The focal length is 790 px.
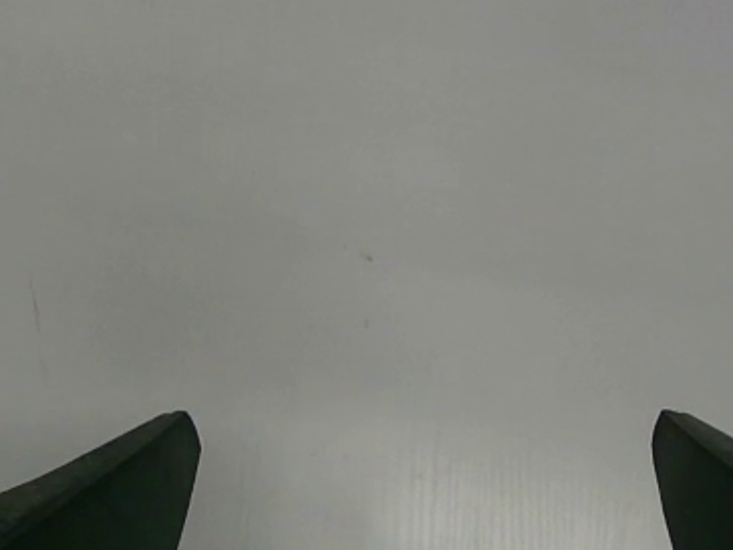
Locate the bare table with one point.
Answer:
(423,426)

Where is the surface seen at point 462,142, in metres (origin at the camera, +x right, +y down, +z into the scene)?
(0.049, -0.067, 0.406)

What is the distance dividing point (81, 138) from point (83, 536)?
12.24 inches

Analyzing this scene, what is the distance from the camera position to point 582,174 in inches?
16.10

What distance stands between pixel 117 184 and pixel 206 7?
0.103m

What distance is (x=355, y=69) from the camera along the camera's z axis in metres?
0.410

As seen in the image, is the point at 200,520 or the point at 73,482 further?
the point at 200,520

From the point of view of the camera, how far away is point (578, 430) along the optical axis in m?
0.369

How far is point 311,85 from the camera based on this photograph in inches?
15.94

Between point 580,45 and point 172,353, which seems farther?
point 580,45

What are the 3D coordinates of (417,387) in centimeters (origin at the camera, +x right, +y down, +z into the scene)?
(2.4, 5.3, 36.7)

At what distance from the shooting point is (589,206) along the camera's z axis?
404mm

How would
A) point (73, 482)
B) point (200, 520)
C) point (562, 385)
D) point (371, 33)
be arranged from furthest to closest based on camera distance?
1. point (371, 33)
2. point (562, 385)
3. point (200, 520)
4. point (73, 482)

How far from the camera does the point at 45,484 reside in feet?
0.353

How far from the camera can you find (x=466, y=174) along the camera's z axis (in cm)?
40.1

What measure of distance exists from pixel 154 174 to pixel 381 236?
11.0 cm

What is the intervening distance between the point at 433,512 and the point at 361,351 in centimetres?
8.1

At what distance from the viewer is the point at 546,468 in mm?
362
